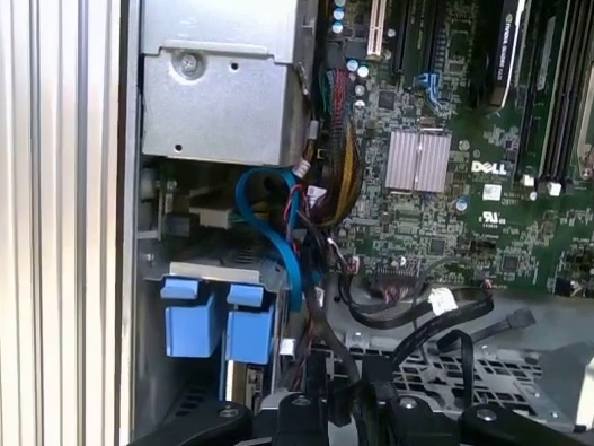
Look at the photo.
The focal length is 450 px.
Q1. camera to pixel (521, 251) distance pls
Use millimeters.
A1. Approximately 337 mm.

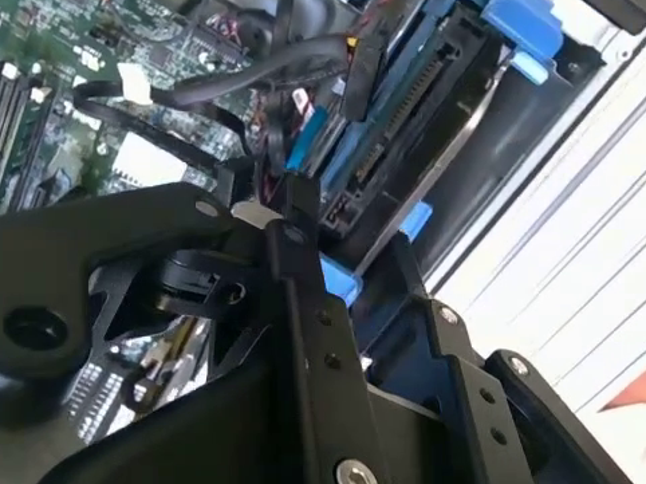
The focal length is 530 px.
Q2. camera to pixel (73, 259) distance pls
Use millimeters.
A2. Approximately 77 mm.

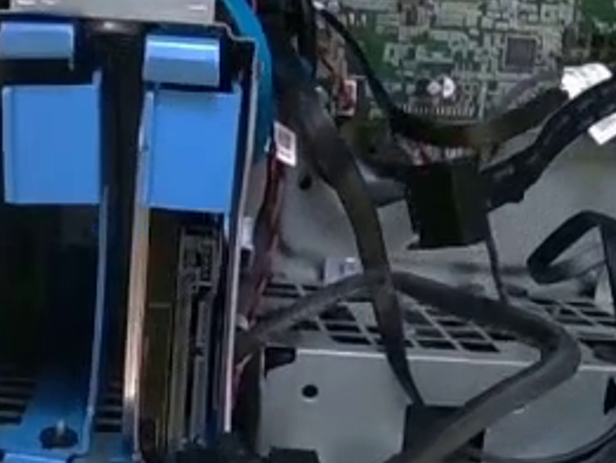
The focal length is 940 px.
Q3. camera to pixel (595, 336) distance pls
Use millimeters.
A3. Approximately 320 mm.

